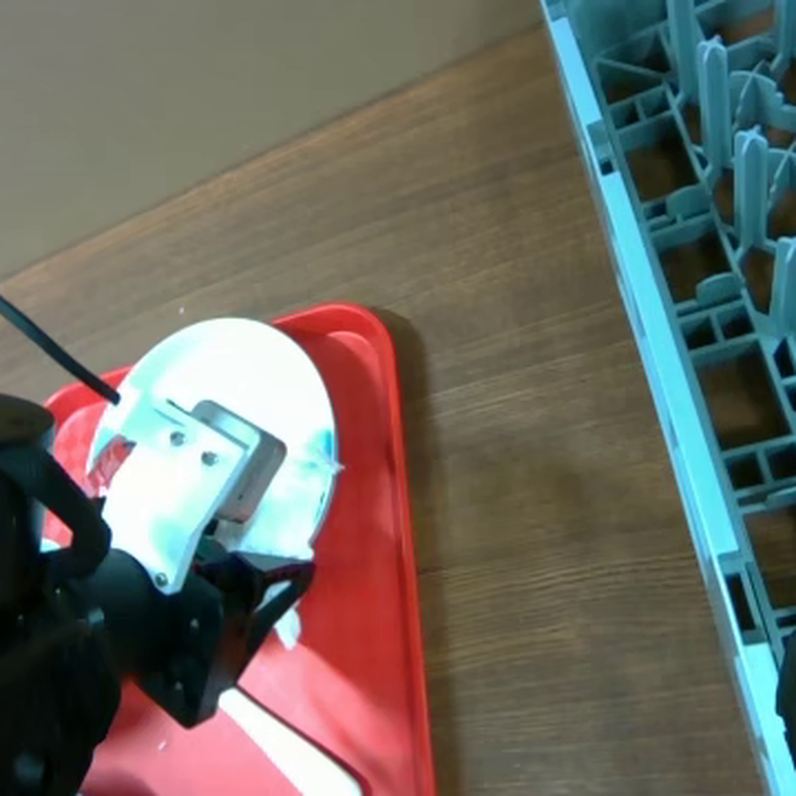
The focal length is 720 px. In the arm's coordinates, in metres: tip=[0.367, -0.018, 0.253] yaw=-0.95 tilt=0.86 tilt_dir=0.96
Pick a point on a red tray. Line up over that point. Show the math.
Red tray: at (343, 686)
Going straight down, the gripper lands at: (648, 668)
Error right in the picture ≈ -0.156 m
Error up in the picture ≈ -0.009 m
Picture right, in the arm's axes = (cos(yaw), sin(yaw)) = (cos(-0.95), sin(-0.95)) = (0.582, -0.813)
Picture up, in the arm's axes = (-sin(yaw), cos(yaw)) = (0.813, 0.582)
Move = error right · picture right + error up · picture up = -0.156 · (0.582, -0.813) + (-0.009) · (0.813, 0.582) = (-0.098, 0.122) m
Goal = tip + move = (0.367, -0.018) + (-0.098, 0.122) = (0.269, 0.104) m
Distance to move = √((-0.098)² + 0.122²) = 0.156 m
Lined up before moving (within 0.02 m)? 0.156 ≥ 0.02, so no
